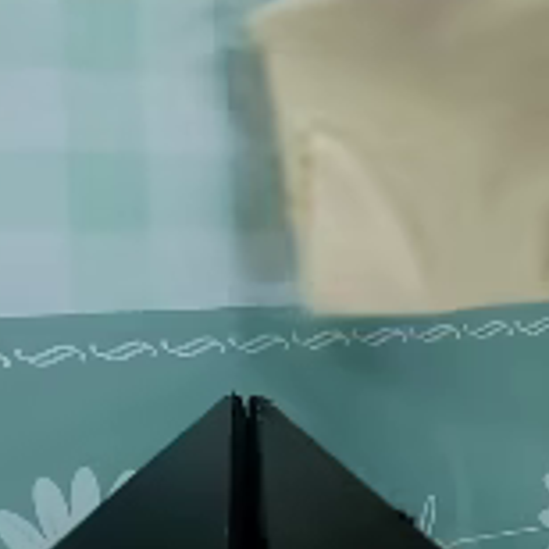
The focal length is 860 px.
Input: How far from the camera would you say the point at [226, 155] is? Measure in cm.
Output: 43.7
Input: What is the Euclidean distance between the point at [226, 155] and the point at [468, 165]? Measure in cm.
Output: 14.0
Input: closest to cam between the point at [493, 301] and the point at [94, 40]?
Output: point at [94, 40]
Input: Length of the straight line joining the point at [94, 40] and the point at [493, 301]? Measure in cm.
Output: 25.6
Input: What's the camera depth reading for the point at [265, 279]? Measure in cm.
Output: 43.6
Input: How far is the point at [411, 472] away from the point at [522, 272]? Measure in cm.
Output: 13.2
